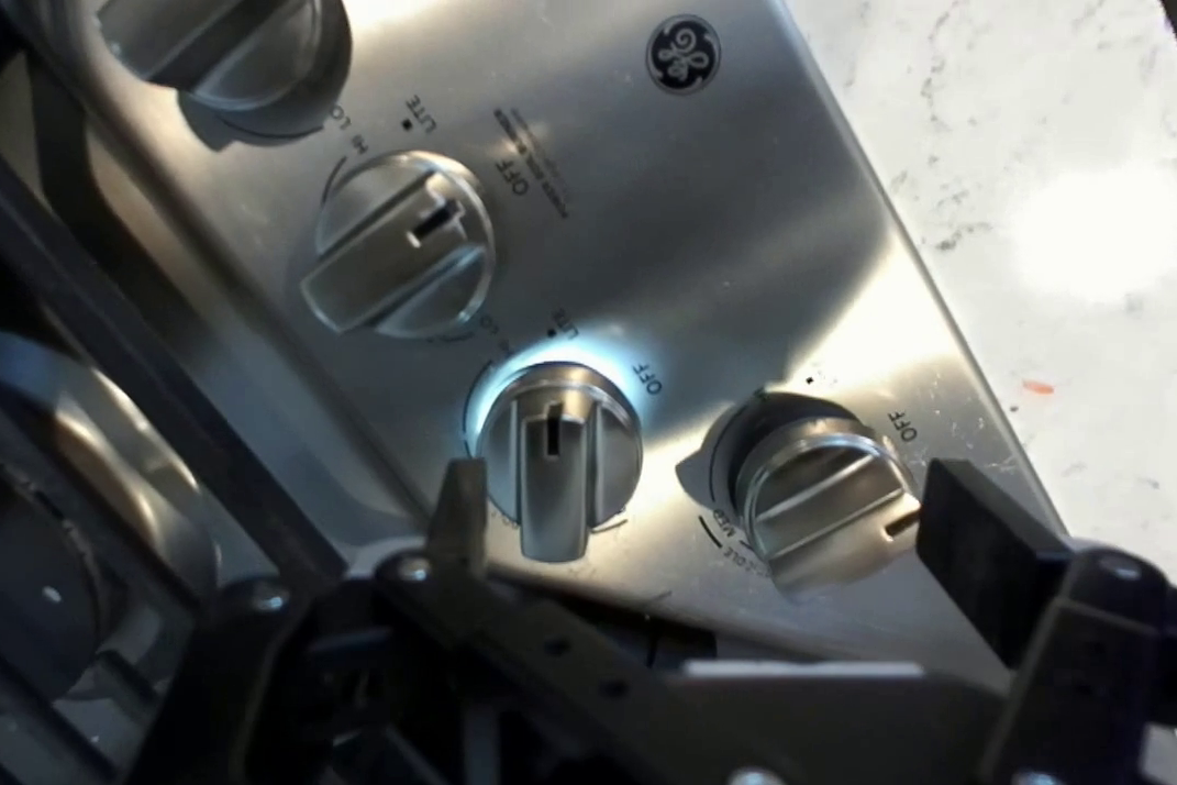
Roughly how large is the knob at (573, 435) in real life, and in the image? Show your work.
Actual span ≈ 4.2 cm
Edges: (505, 515), (616, 387)
Span in pixels = √((616 − 505)² + (515 − 387)²) = 169 px
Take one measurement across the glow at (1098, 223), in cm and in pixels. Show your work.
Actual span ≈ 3.3 cm
Edges: (1095, 172), (1104, 302)
Span in pixels = √((1104 − 1095)² + (302 − 172)²) = 130 px
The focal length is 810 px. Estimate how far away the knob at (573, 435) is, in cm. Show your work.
Depth = focal length × actual span / span in pixels = 810 × 4.2 / 169 = 20.1 cm
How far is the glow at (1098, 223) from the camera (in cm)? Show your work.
Depth = focal length × actual span / span in pixels = 810 × 3.3 / 130 = 20.6 cm
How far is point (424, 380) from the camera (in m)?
0.22
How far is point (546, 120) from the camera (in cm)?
19.4
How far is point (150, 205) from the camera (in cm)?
24.9
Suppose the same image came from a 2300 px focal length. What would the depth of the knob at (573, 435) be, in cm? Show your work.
Depth = focal length × actual span / span in pixels = 2300 × 4.2 / 169 = 57.2 cm
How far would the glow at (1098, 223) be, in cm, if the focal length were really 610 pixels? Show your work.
Depth = focal length × actual span / span in pixels = 610 × 3.3 / 130 = 15.5 cm
